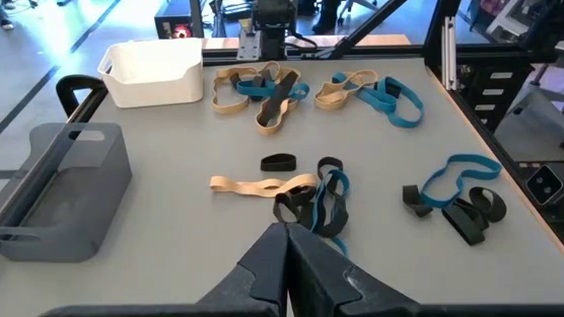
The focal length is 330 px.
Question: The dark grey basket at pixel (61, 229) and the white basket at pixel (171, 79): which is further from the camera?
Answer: The white basket.

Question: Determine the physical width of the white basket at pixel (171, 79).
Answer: 18.4 cm.

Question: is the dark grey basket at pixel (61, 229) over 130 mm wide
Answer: Yes.

